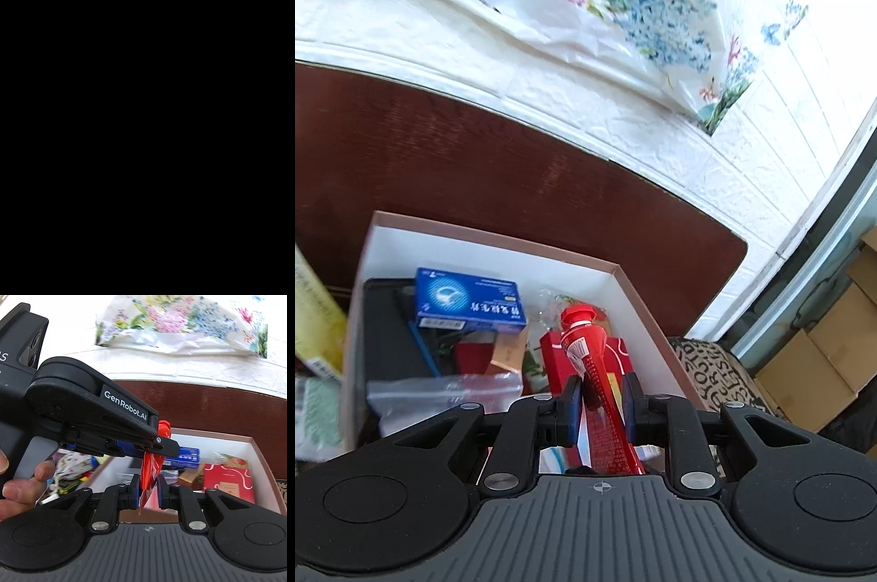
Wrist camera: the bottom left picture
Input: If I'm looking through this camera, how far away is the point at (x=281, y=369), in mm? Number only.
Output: 303
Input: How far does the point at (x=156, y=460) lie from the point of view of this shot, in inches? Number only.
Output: 5.4
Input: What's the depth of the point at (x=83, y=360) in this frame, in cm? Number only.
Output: 45.2
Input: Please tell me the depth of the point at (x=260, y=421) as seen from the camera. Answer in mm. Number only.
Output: 342
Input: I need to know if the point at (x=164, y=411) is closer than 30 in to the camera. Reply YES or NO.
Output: YES.
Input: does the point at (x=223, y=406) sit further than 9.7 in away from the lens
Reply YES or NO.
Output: YES.
